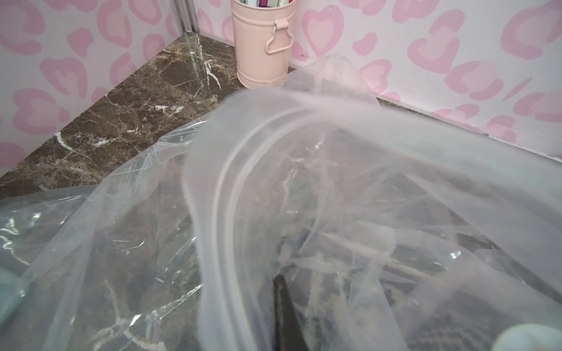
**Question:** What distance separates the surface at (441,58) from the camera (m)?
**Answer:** It's roughly 0.304 m from the lens.

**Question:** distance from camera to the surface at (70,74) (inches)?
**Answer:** Around 12.0 in.

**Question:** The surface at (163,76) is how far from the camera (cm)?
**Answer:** Maybe 34.5 cm.

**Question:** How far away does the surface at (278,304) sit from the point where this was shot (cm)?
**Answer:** Its depth is about 7.4 cm.

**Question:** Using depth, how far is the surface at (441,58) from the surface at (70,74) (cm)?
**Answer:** Around 57.7 cm, point to point.

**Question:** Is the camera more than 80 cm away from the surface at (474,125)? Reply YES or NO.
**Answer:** NO.

